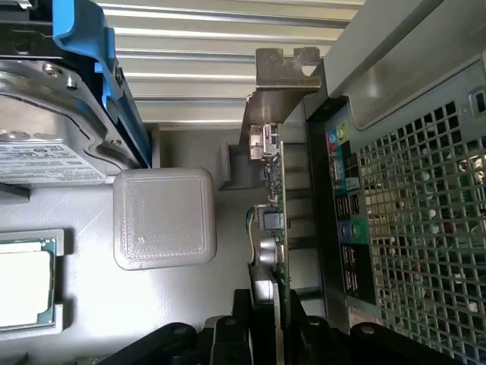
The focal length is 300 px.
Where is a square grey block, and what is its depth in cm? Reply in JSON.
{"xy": [163, 217], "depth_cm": 8.6}
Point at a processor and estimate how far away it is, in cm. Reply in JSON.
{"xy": [23, 282], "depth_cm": 18.7}
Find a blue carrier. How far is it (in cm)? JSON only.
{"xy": [79, 32], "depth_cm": 7.7}
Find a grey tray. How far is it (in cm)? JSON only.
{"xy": [190, 305], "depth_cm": 21.3}
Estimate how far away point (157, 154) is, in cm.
20.3
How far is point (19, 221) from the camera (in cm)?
20.5
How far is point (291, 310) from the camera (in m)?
0.111
